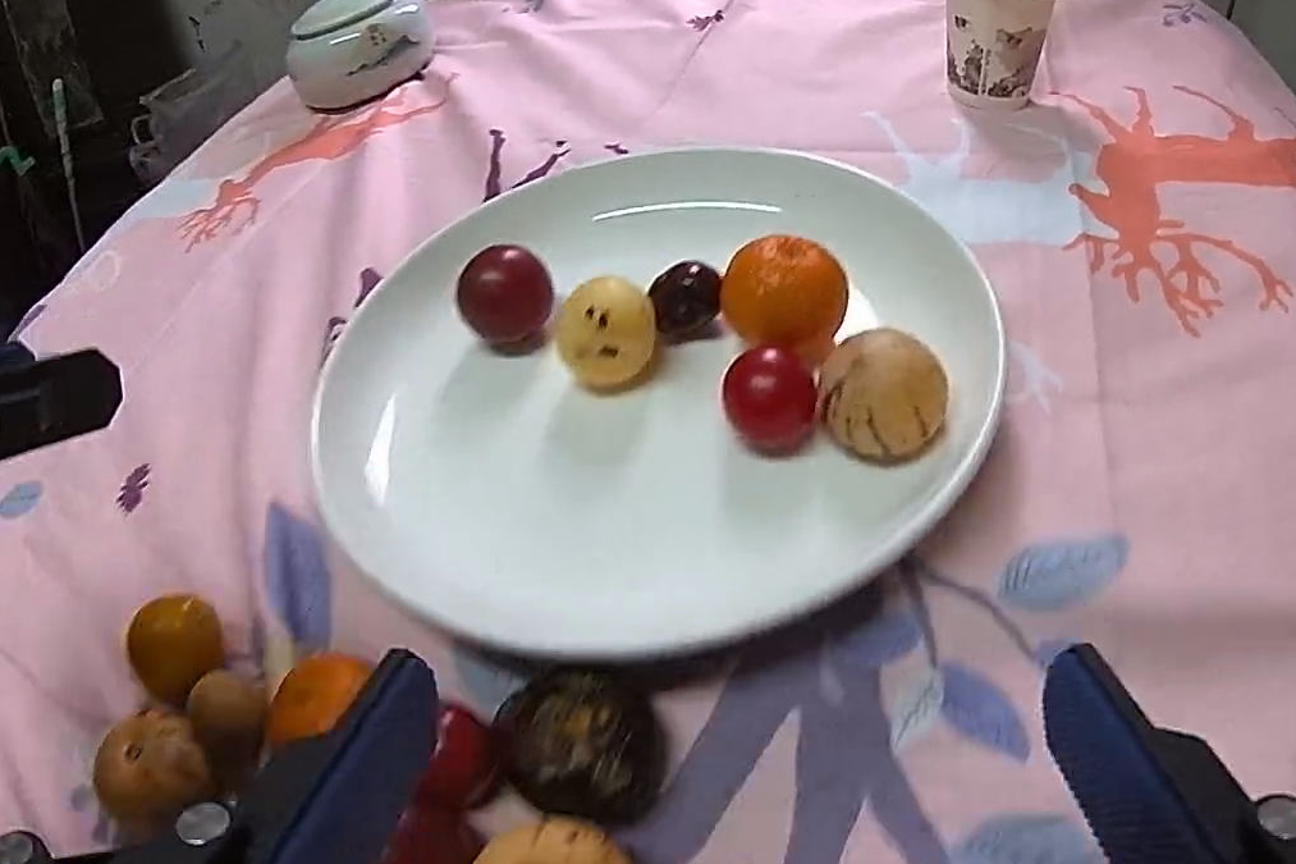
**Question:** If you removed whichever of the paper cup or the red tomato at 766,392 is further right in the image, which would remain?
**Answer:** the red tomato

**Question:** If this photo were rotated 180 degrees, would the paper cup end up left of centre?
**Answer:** yes

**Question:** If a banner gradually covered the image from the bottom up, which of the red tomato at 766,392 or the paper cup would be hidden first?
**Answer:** the red tomato

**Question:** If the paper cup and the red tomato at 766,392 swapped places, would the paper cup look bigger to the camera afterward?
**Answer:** yes

